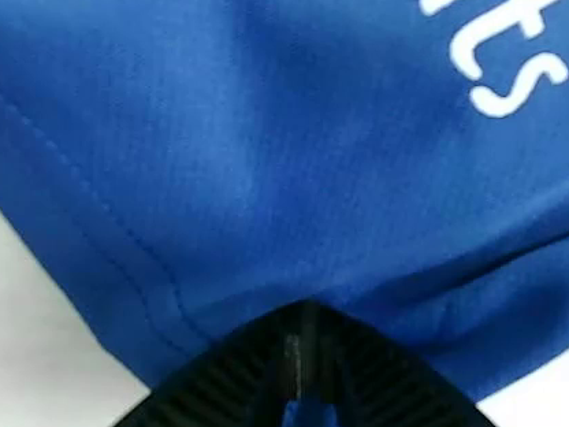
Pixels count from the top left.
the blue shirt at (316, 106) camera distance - 10.8 cm.
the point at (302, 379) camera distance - 11.5 cm.
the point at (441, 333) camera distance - 12.4 cm.
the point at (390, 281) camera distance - 12.0 cm.
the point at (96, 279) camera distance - 11.2 cm.
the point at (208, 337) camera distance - 11.7 cm.
